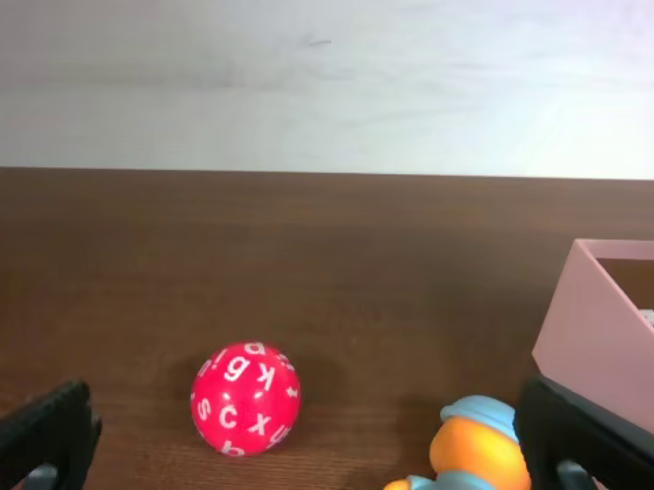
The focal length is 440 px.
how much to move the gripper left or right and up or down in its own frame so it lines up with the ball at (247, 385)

left: 3.4 cm, then down: 10.1 cm

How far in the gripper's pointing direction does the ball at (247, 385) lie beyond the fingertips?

11.1 cm

